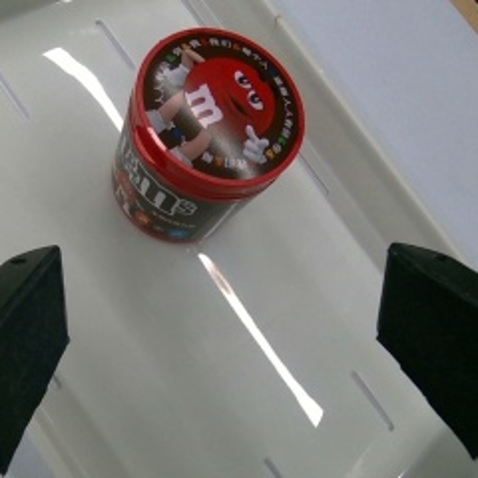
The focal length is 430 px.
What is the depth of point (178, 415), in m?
0.196
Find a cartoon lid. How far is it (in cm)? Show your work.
Location: (220, 100)
Edge pixels: (139, 77), (302, 131)
Span in pixels = √((302 − 139)² + (131 − 77)²) = 172 px
Actual span ≈ 6.2 cm
Distance = focal length × actual span / span in pixels = 430 × 6.2 / 172 = 15.5 cm
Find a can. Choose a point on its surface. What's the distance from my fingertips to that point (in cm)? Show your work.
Where the fingertips would meet: pixel (220, 264), depth ≈ 11.2 cm
Can: pixel (212, 134), depth ≈ 14.9 cm
Forward = object depth − fingertip depth = 14.9 − 11.2 = 3.7 cm
Right of the fingertips ≈ 0.0 cm
Down from the fingertips ≈ -4.2 cm
Distance = √(forward² + right² + down²) = √(3.7² + 0.0² + (-4.2)²) = 5.6 cm
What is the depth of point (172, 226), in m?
0.190
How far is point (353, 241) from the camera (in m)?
0.245
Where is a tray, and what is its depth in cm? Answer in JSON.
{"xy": [230, 377], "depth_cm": 20.6}
